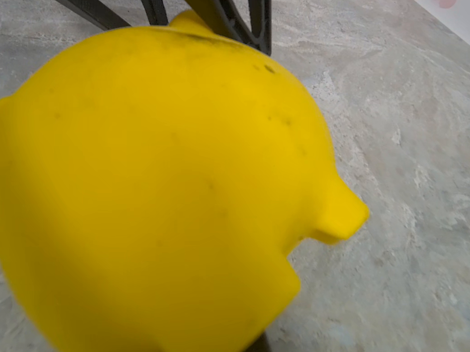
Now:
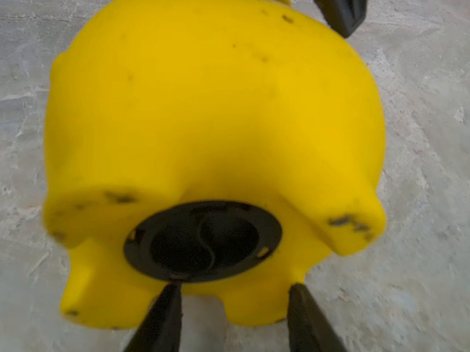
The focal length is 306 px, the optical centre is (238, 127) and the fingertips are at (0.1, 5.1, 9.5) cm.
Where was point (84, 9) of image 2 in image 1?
[11, 26]
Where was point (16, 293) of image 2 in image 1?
out of view
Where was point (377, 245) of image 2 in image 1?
[318, 278]
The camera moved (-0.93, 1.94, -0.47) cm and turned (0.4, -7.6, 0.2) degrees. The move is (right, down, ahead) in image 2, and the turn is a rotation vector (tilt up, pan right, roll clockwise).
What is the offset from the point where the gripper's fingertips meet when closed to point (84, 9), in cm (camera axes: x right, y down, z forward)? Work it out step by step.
In image 1: (11, 26)
Lens distortion: small, but non-square pixels can throw off triangulation
Depth by eye ≈ 21.5 cm
Right of the camera ≈ -10.8 cm
Down from the camera ≈ -7.7 cm
From the fingertips = (right, down, depth) - fingertips = (-10.8, -7.7, 21.5) - (0.1, 5.1, 9.5) = (-10.9, -12.8, 12.0) cm
If I closed now, would that point be between the fingertips? no
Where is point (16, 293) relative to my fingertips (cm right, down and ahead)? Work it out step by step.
In image 1: out of view, so can't triangulate
Depth by eye ≈ 11.6 cm
Right of the camera ≈ -8.4 cm
Down from the camera ≈ 5.9 cm
From the fingertips = (right, down, depth) - fingertips = (-8.4, 5.9, 11.6) - (0.1, 5.1, 9.5) = (-8.5, 0.8, 2.1) cm
If I closed now, would that point be between the fingertips? no
